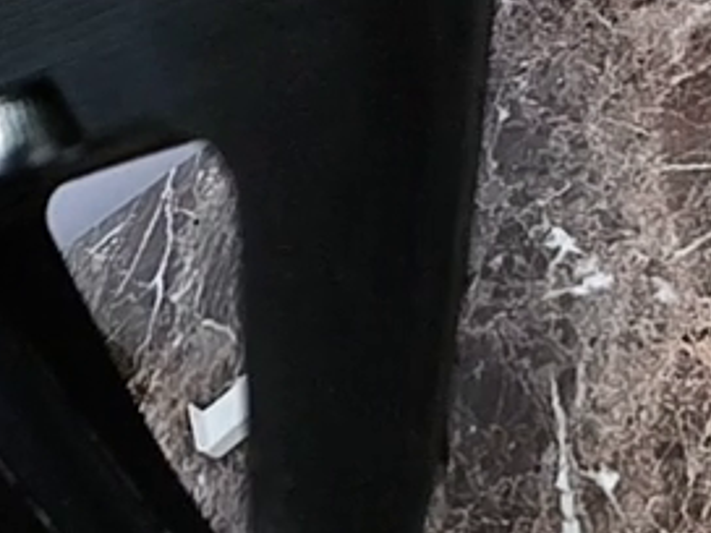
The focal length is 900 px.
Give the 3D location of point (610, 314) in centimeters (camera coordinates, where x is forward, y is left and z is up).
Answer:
(29.6, -8.6, -1.6)

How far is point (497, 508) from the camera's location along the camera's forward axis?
0.28 metres

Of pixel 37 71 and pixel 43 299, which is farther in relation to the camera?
pixel 43 299

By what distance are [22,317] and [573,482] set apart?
0.724 feet

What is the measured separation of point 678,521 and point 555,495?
0.146ft

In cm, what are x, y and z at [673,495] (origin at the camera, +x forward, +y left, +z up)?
(23.9, -9.2, -6.3)

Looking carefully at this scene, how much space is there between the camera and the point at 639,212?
1.030ft

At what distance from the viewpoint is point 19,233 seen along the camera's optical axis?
0.08 m

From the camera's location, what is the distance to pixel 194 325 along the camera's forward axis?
486 mm

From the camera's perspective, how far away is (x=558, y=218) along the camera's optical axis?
1.120 ft

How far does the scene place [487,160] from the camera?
39.7 centimetres

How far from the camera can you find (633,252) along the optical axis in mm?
304

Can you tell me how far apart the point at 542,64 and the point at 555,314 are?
0.15 meters

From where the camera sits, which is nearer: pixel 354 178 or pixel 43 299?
pixel 354 178

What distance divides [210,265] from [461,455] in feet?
0.84

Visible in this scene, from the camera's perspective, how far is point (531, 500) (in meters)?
0.27

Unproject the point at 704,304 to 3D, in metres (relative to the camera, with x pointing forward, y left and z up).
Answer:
(0.271, -0.111, -0.011)

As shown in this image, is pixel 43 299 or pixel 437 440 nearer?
pixel 437 440

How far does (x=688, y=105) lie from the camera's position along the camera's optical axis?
1.071ft

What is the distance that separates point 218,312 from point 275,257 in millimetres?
445

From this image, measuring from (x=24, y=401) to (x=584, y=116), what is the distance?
0.33 m
